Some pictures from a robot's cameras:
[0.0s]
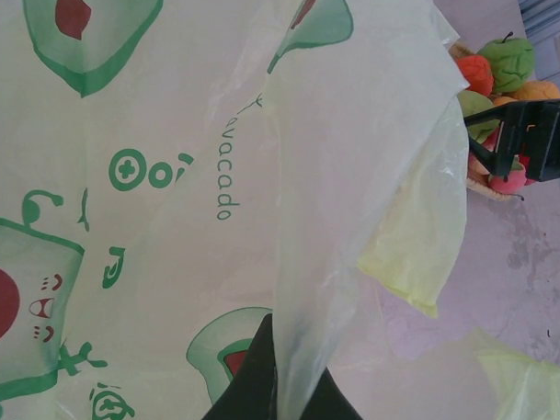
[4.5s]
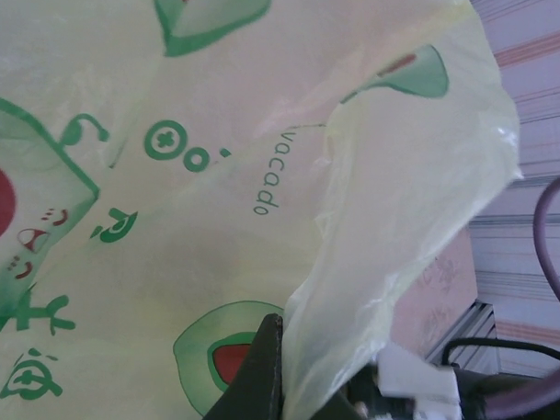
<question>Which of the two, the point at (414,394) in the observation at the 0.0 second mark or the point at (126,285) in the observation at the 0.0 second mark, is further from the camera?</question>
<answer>the point at (414,394) in the observation at the 0.0 second mark</answer>
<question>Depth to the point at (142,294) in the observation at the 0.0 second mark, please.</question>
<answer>24.9 centimetres</answer>
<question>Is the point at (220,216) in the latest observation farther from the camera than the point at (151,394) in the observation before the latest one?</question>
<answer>yes</answer>
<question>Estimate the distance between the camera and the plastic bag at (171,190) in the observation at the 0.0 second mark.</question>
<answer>26.4 centimetres</answer>
